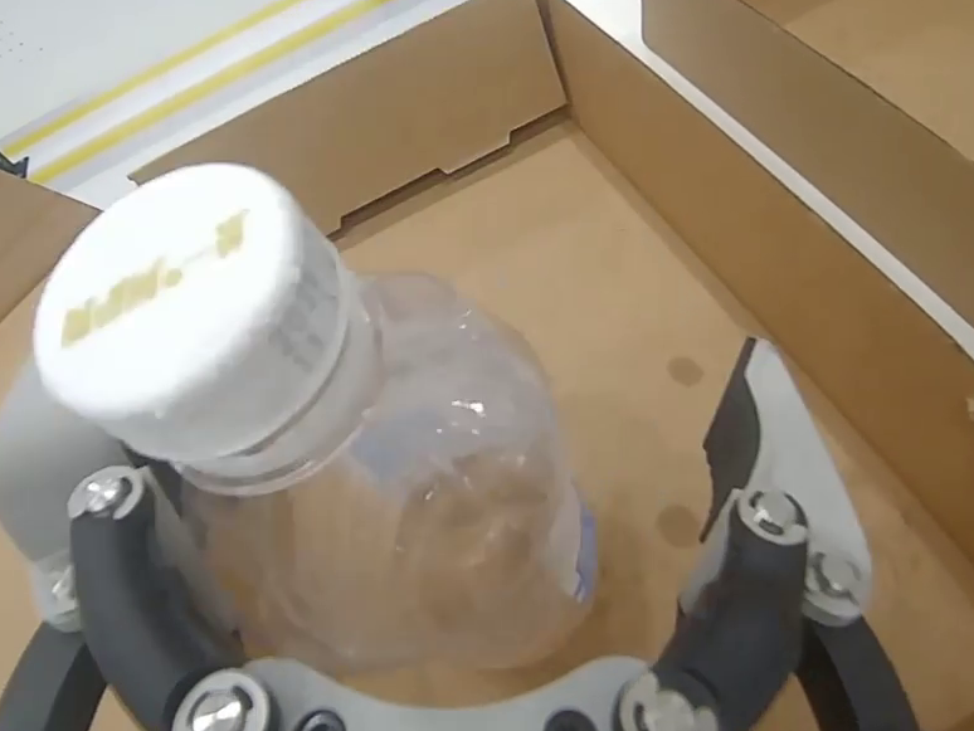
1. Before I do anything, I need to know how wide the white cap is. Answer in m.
0.029m, roughly.
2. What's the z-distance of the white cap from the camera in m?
Around 0.054m.
